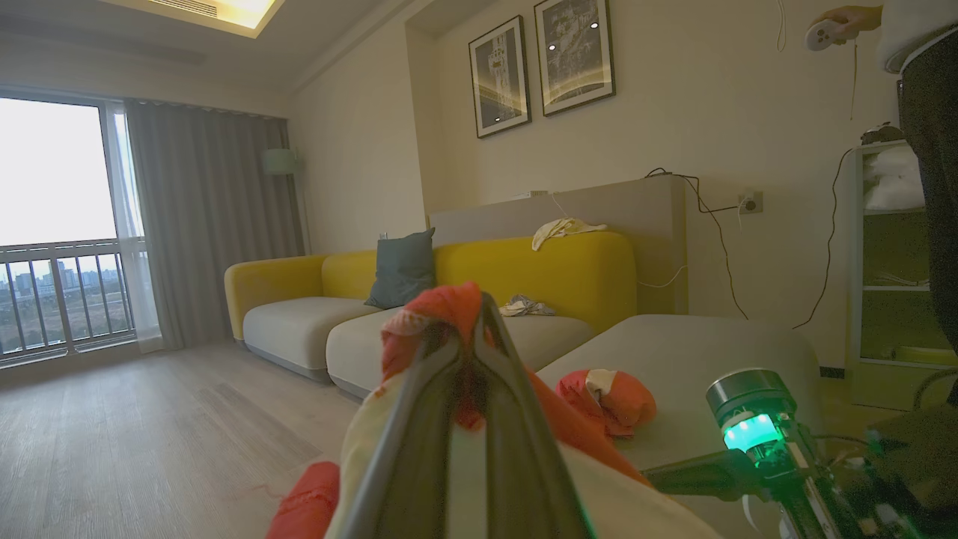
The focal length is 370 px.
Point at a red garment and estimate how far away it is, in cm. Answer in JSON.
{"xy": [607, 394], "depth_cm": 53.9}
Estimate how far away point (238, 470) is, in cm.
119.7
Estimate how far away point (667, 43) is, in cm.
164.7
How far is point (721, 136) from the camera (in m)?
1.553
